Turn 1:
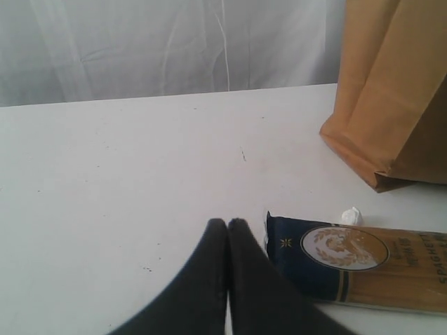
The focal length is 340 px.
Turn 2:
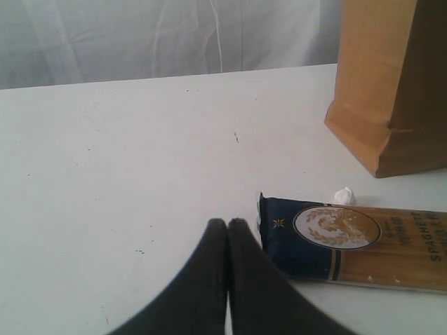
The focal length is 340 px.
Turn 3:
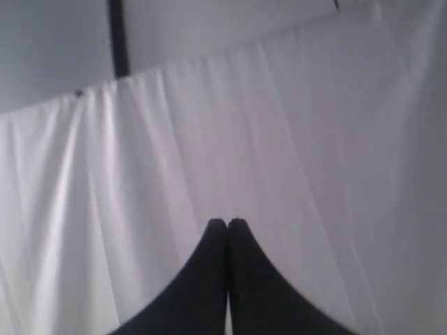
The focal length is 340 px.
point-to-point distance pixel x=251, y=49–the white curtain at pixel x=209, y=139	23.1cm
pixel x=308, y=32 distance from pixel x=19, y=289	90.8cm
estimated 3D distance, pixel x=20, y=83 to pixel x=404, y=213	93.9cm
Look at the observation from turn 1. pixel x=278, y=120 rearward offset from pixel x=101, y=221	20.8cm
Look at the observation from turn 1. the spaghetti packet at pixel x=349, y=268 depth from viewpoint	29.3cm
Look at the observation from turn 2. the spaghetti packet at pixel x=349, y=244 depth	29.5cm
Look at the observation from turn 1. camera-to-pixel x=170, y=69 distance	75.5cm
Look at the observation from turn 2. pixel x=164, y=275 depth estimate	31.1cm
